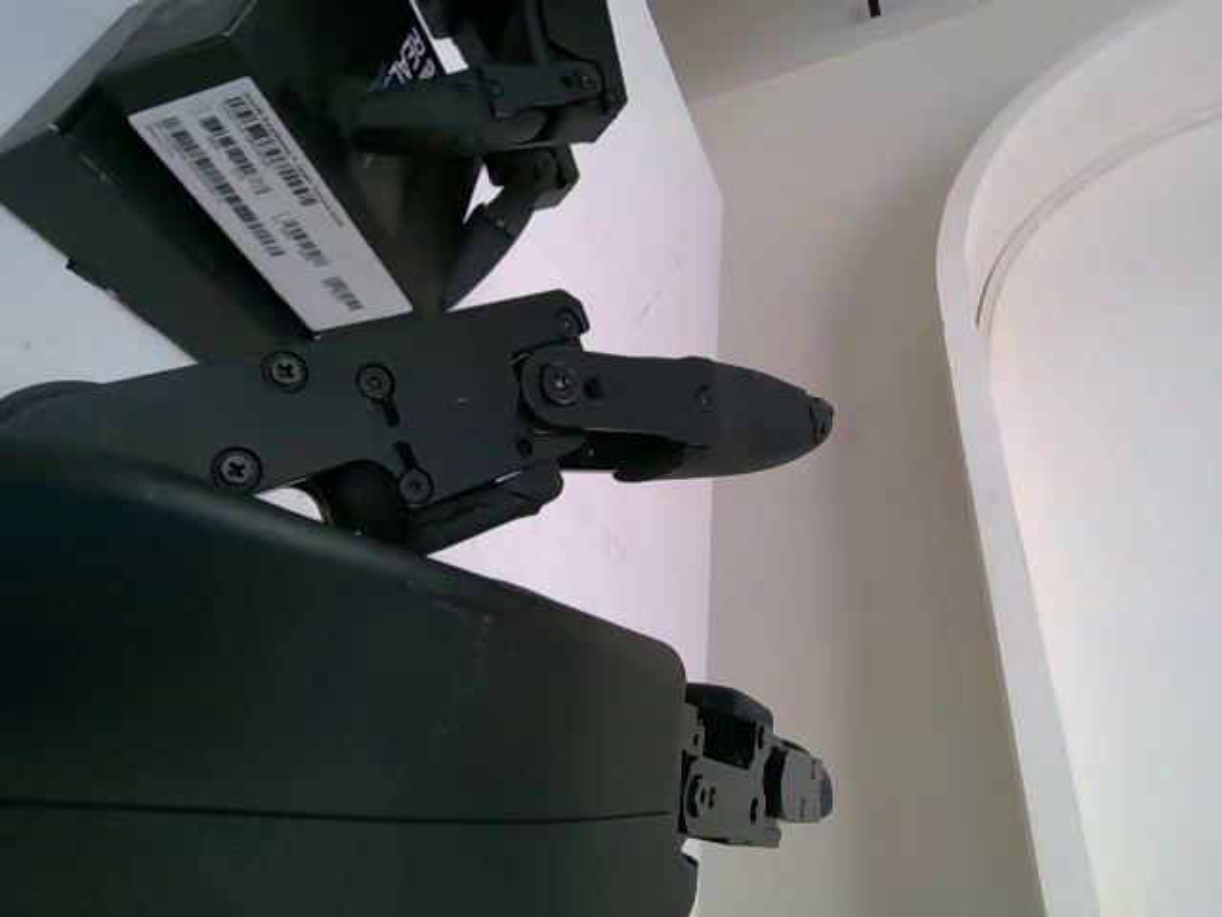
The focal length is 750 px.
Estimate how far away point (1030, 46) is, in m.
0.875
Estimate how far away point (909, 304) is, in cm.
78.2
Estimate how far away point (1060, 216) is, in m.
0.773
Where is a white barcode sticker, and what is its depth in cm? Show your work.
Location: (258, 191)
Edge pixels: (188, 98), (376, 318)
Span in pixels = √((376 − 188)² + (318 − 98)²) = 289 px
Physical span ≈ 8.3 cm
Distance from the camera = focal length × physical span / span in pixels = 750 × 8.3 / 289 = 21.5 cm
